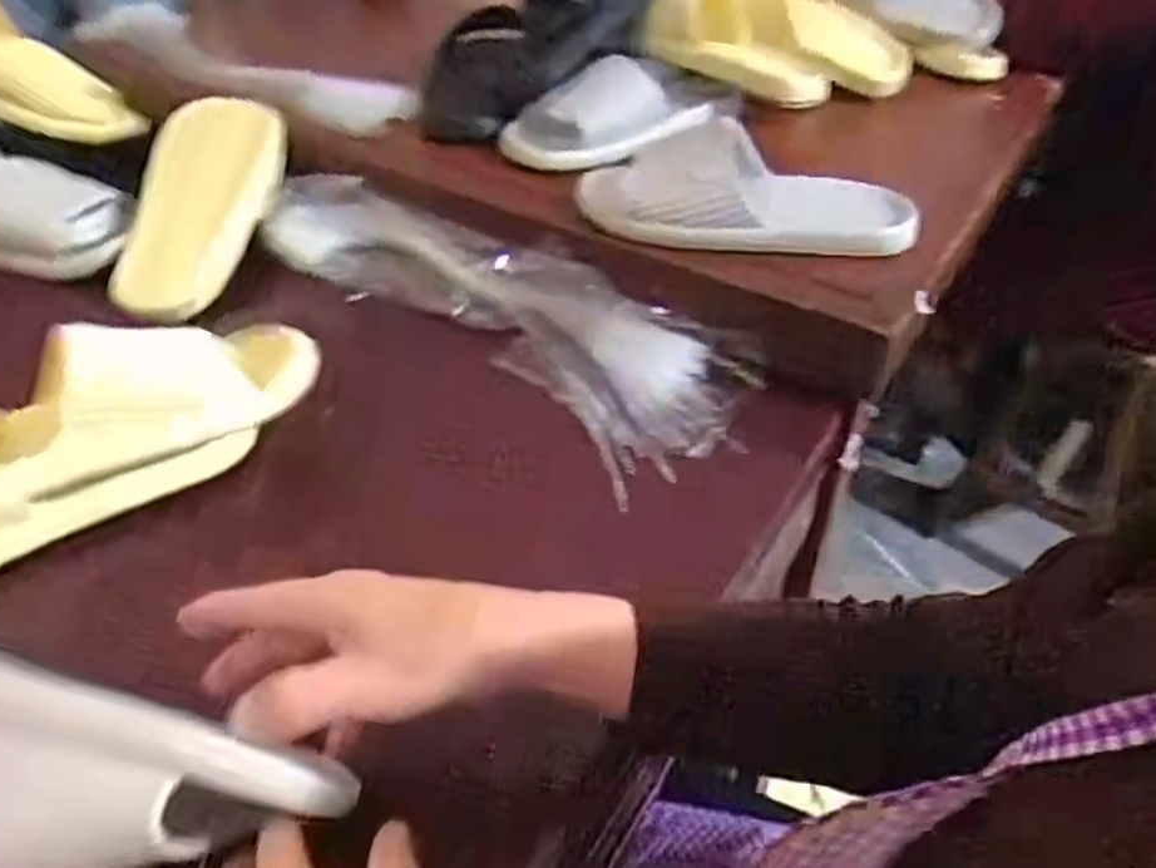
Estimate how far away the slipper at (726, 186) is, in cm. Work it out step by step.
Edge pixels: (572, 192), (917, 207)
Physical span across the view ≈ 27.0 cm
Span in the image = √((917 - 572)² + (207 - 192)²) = 345 px
Focal length ≈ 870 px
Distance from the camera = focal length × physical span / span in the image = 870 × 27.0 / 345 = 68.1 cm
